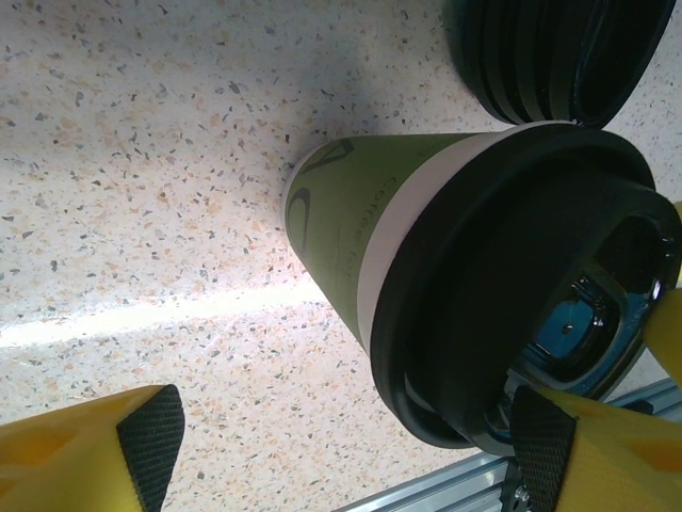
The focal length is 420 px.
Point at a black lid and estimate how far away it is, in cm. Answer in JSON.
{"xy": [491, 256], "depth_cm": 7.9}
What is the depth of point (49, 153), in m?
0.144
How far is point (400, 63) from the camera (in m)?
0.191
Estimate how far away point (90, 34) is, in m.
0.138
